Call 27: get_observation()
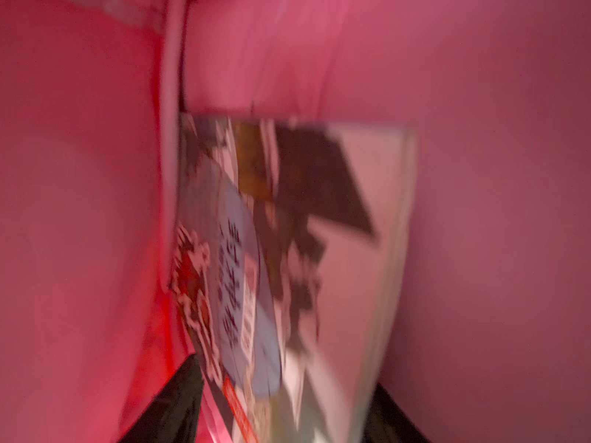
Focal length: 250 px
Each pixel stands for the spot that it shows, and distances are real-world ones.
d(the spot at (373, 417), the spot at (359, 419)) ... 6 mm.
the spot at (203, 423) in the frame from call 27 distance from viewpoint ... 138 mm.
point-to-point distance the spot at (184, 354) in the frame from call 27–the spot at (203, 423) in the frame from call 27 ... 41 mm.
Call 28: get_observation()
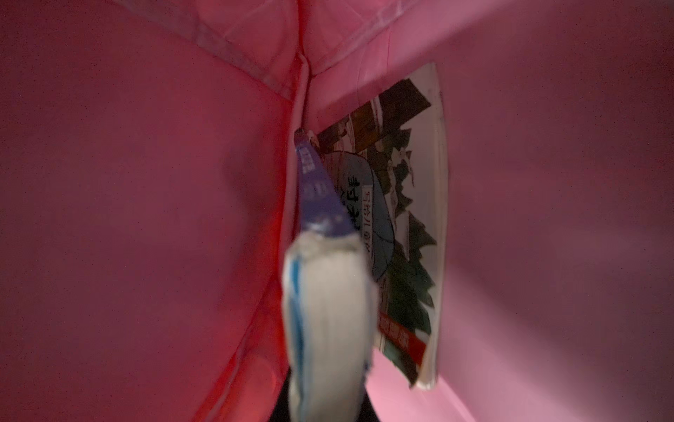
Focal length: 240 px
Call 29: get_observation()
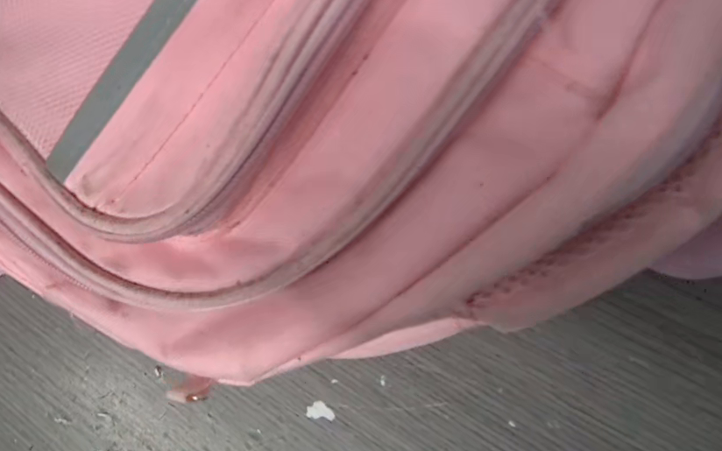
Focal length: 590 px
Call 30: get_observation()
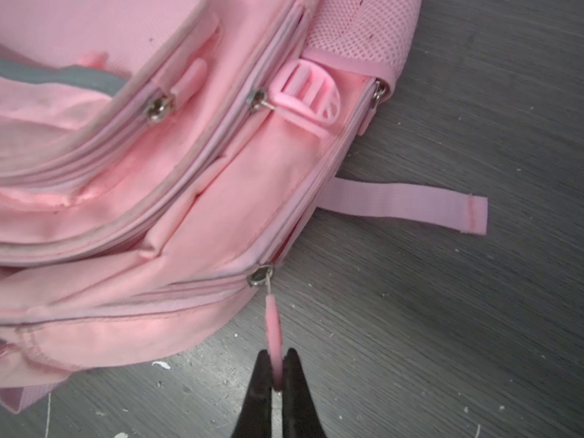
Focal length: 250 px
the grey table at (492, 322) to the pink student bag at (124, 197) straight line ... 230 mm.
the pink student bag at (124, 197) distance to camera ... 91 mm.
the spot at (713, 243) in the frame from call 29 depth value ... 236 mm.
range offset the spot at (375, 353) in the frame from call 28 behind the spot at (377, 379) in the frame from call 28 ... 117 mm.
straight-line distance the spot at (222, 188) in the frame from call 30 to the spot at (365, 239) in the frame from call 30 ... 128 mm.
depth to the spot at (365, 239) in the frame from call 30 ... 191 mm.
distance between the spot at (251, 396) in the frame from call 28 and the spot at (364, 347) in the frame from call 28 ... 133 mm.
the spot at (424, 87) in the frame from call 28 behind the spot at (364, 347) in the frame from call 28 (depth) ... 38 mm.
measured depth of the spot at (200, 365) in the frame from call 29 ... 172 mm.
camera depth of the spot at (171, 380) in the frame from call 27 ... 73 mm.
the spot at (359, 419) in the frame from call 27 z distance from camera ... 73 mm.
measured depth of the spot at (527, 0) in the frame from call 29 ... 152 mm.
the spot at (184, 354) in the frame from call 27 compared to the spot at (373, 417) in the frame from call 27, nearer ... The spot at (373, 417) in the frame from call 27.
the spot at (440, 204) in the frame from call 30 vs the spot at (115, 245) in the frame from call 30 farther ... The spot at (440, 204) in the frame from call 30.
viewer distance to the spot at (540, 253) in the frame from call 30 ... 178 mm.
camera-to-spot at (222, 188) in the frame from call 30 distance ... 97 mm.
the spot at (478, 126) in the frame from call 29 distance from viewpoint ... 164 mm.
